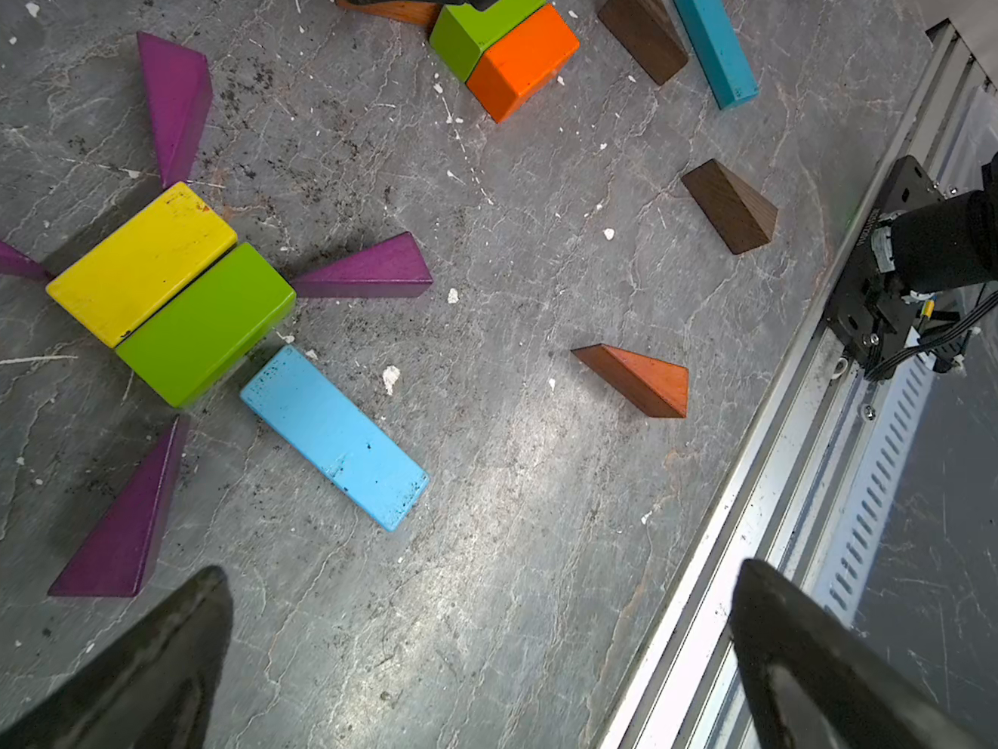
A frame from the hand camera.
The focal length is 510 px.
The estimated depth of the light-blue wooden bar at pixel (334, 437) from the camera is 0.218 m.
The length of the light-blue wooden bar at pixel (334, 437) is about 0.086 m.
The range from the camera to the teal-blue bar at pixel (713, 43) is 0.361 m.
